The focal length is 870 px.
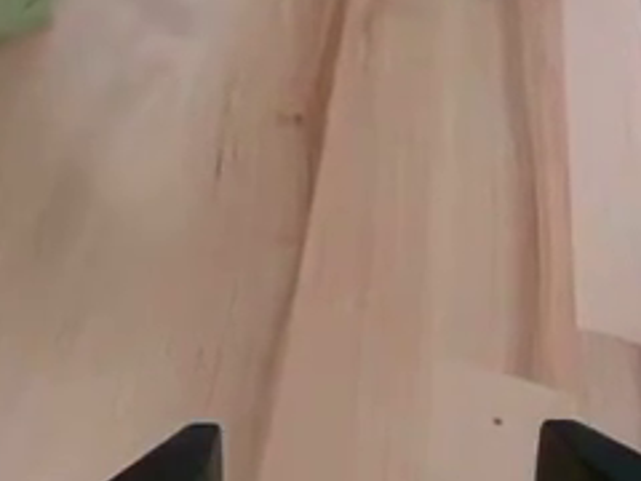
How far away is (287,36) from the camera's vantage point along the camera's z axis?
32.0 cm

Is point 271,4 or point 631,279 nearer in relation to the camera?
point 631,279

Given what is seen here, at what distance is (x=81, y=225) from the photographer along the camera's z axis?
0.25 m

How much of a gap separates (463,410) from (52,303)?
12.0 centimetres

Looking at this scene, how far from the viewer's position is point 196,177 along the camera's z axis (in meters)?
0.27

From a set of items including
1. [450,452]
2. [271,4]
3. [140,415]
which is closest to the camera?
[140,415]

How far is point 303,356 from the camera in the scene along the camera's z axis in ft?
0.80

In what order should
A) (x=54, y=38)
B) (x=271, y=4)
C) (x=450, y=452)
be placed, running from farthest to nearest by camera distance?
(x=271, y=4) → (x=54, y=38) → (x=450, y=452)

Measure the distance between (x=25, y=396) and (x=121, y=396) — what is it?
0.078ft

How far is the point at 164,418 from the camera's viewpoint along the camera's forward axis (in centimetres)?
22.0

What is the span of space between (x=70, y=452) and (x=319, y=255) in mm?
97

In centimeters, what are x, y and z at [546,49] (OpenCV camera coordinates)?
(9.3, -7.8, 36.5)

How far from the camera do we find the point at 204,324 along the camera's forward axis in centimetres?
24.0

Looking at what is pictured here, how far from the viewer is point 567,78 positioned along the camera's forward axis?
35.7cm

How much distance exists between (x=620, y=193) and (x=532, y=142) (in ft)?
0.12

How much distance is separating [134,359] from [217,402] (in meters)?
0.03

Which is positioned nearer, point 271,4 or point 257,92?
point 257,92

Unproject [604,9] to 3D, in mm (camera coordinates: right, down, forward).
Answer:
(127, -103, 396)

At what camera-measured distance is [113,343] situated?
0.23 meters

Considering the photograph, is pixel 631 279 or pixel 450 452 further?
pixel 631 279

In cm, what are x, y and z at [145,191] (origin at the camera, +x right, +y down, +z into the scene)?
(-5.3, -1.4, 26.0)

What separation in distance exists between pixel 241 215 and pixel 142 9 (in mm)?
90

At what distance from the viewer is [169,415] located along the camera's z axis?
221 millimetres
